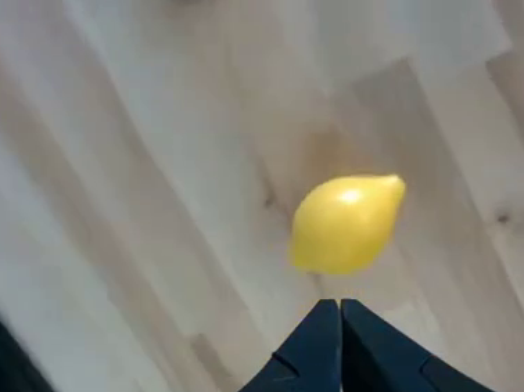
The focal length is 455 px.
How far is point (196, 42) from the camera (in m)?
0.22
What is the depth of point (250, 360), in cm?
26.6
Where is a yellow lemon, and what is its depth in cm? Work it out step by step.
Pixel: (344, 223)
Edges: (291, 224), (394, 224)
Apparent size = 394 - 291 = 103 px
Real size ≈ 4.7 cm
Depth = focal length · real size / apparent size = 455 · 4.7 / 103 = 20.8 cm
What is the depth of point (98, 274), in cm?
25.8
